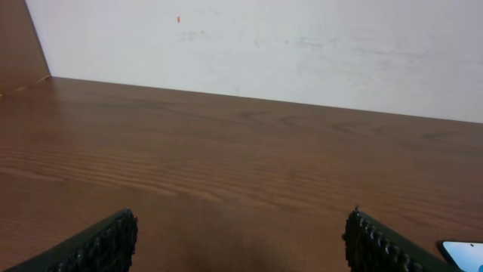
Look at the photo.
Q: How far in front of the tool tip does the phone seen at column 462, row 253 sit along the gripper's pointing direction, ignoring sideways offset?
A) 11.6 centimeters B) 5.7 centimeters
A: A
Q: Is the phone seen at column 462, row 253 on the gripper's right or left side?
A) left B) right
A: B
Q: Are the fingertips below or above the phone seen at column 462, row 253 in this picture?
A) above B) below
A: A
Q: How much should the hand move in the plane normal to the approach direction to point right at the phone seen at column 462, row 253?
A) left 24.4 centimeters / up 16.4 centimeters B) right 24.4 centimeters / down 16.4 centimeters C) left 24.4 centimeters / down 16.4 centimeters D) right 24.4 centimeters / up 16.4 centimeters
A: B
